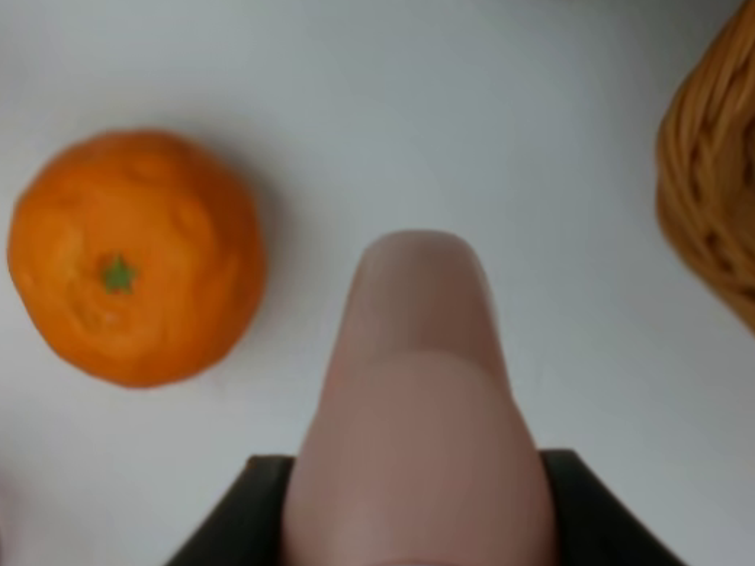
Prompt: What translation vector, in centimetres, points from the camera to the pink bottle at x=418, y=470? Axes: x right, y down, z forward.
Response: (0.4, 2.1, 9.4)

